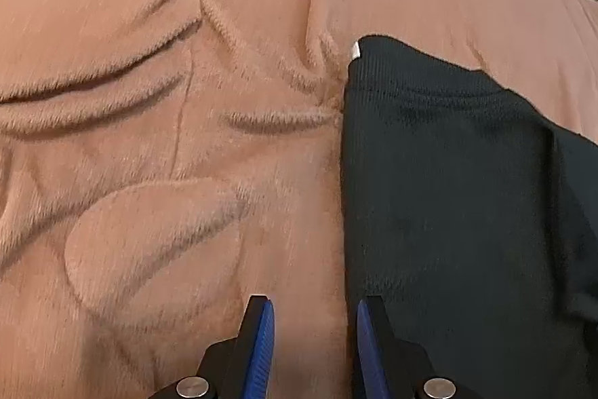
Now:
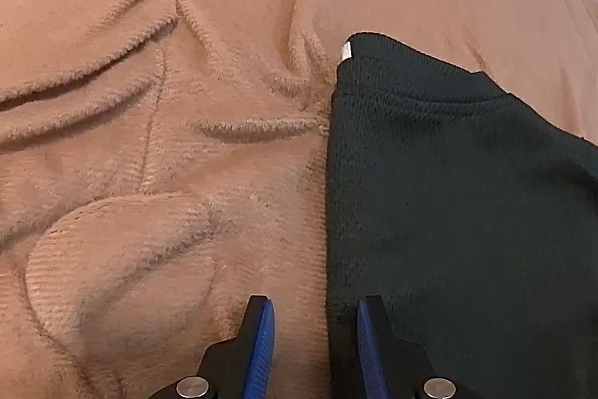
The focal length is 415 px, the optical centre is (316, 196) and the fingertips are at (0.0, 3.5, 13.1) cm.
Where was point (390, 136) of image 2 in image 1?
[396, 128]
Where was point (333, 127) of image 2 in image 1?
[345, 121]
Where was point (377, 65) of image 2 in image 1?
[384, 63]
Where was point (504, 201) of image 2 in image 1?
[504, 190]
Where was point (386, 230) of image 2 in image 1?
[394, 217]
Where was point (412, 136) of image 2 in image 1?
[416, 128]
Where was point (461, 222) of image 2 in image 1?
[465, 209]
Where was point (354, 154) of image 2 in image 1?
[363, 145]
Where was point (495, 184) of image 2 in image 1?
[497, 174]
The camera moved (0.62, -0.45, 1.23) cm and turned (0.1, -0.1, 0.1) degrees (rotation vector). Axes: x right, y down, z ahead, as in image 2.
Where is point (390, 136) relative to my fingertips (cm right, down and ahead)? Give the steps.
In image 1: (396, 128)
Lens distortion: small
Corrected for the turn = (396, 128) rotated by (-0.1, 0.1, -0.1) degrees = (397, 129)
Shift in x = 397 − 390 = 7 px, too small to triangulate
Estimated depth ≈ 14.8 cm
Right of the camera = (x − centre x) × depth / focal length = (390 − 316) × 14.8 / 415 = 2.6 cm
Down from the camera = (y − centre y) × depth / focal length = (136 − 196) × 14.8 / 415 = -2.1 cm
From the fingertips = (right, down, depth) − fingertips = (2.6, -2.1, 14.8) − (0.0, 3.5, 13.1) = (2.6, -5.6, 1.7) cm
Is that point where the fingertips would close? no
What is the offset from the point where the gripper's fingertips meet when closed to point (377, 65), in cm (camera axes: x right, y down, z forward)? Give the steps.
In image 1: (384, 63)
Lens distortion: small
Corrected for the turn = (384, 63) rotated by (-0.1, 0.1, -0.1) degrees = (384, 64)
Shift in x = 384 − 377 = 7 px, too small to triangulate
Estimated depth ≈ 15.2 cm
Right of the camera ≈ 2.3 cm
Down from the camera ≈ -5.0 cm
From the fingertips = (right, down, depth) − fingertips = (2.3, -5.0, 15.2) − (0.0, 3.5, 13.1) = (2.3, -8.5, 2.1) cm
Is that point where the fingertips would close? no
